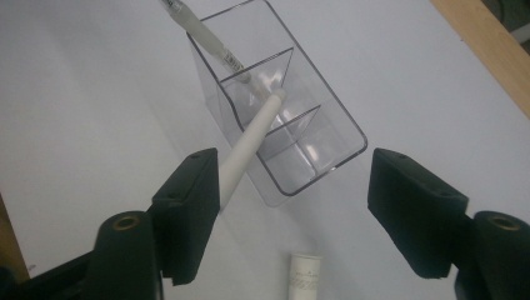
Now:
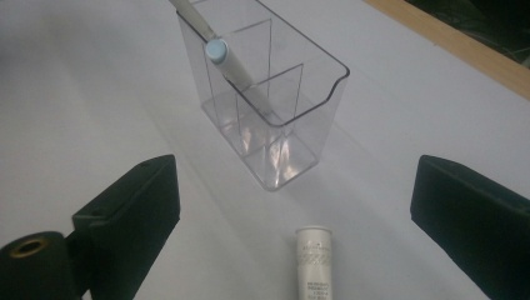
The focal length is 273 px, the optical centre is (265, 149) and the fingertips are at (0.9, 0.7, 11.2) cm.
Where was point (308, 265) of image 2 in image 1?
[298, 289]
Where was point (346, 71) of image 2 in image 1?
[362, 144]
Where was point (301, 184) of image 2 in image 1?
[301, 200]
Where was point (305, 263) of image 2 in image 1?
[296, 286]
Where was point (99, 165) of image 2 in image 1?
[103, 164]
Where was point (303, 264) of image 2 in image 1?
[294, 286]
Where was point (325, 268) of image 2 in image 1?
[312, 291]
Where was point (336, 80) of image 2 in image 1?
[351, 154]
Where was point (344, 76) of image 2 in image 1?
[359, 151]
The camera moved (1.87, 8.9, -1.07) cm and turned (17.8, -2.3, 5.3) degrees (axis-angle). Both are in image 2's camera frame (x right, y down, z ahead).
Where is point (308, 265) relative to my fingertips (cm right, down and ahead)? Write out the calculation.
In image 1: (298, 289)
Lens distortion: small
With the camera's turn undone = (298, 289) rotated by (-17.8, 2.3, -5.3) degrees = (340, 417)
Disparity in y = 417 - 265 = 152 px
Pixels from centre = 417 - 149 = 268 px
Depth = (focal length * move down - pixels from centre * move ahead) / disparity = (273 * 8.9 - 268 * (-1.07)) / 152 = (2429.7 - (-286.76)) / 152 = 2716.46 / 152 = 17.9 cm
Right of the camera = (x - centre x) * depth / focal length = (308 - 265) * 17.9 / 273 = 2.8 cm
Down from the camera = (y - centre y) * depth / focal length = (265 - 149) * 17.9 / 273 = 7.6 cm
From the fingertips = (right, down, depth) - fingertips = (2.8, 7.6, 17.9) - (0.9, 0.7, 11.2) = (1.9, 6.9, 6.7) cm
Between the fingers? no
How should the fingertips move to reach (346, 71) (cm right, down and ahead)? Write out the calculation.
In image 1: (362, 144)
Lens distortion: small
With the camera's turn undone = (362, 144) rotated by (-17.8, 2.3, -5.3) degrees = (382, 221)
Disparity in y = 221 - 71 = 150 px
Pixels from centre = 221 - 149 = 72 px
Depth = (focal length * move down - pixels from centre * move ahead) / disparity = (273 * 8.9 - 72 * (-1.07)) / 150 = (2429.7 - (-77.04)) / 150 = 2506.74 / 150 = 16.7 cm
Right of the camera = (x - centre x) * depth / focal length = (346 - 265) * 16.7 / 273 = 5.0 cm
Down from the camera = (y - centre y) * depth / focal length = (71 - 149) * 16.7 / 273 = -4.8 cm
From the fingertips = (right, down, depth) - fingertips = (5.0, -4.8, 16.7) - (0.9, 0.7, 11.2) = (4.1, -5.5, 5.5) cm
Between the fingers? no
